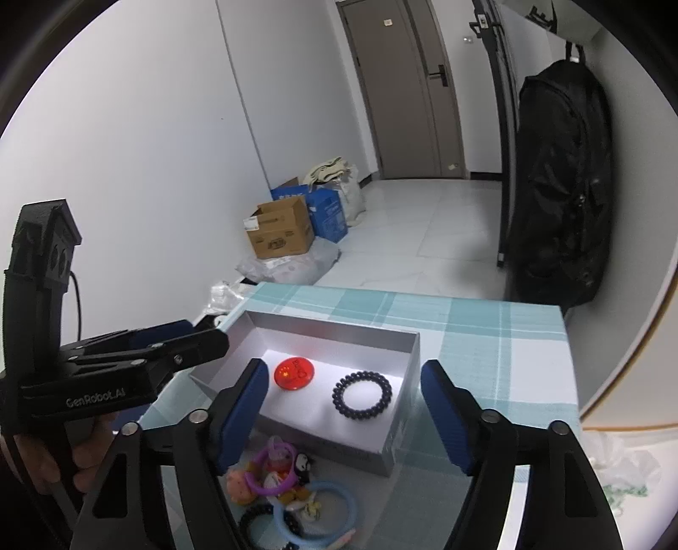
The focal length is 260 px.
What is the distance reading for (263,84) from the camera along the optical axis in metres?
1.04

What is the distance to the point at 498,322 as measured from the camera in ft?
0.81

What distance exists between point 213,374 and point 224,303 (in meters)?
0.88

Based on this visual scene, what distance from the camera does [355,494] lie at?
14.9 cm

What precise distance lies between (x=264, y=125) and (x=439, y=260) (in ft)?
3.72

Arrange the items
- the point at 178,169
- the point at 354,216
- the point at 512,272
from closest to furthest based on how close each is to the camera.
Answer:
the point at 512,272 < the point at 178,169 < the point at 354,216

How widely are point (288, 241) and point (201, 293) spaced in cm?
44.7

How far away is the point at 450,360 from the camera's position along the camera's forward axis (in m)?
0.23

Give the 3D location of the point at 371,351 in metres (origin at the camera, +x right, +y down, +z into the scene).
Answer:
(0.022, 0.049, 0.220)

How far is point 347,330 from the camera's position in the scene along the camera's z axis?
21.6 centimetres

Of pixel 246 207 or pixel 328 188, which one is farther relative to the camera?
pixel 328 188

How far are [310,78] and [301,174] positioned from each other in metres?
0.78

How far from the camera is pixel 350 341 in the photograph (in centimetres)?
22.3

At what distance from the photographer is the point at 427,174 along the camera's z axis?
2.14 m

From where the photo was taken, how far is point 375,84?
1.76 m

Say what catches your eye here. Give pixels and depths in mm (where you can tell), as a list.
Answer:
- red round badge (294,372): 251 mm
- light-blue ring (316,513)
- grey box (406,351)
- black coil hair tie (254,522)
- checked tablecloth (487,338): 236 mm
- black backpack (559,181)

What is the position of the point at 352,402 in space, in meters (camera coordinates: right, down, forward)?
(0.006, 0.095, 0.216)

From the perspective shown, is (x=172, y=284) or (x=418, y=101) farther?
(x=418, y=101)
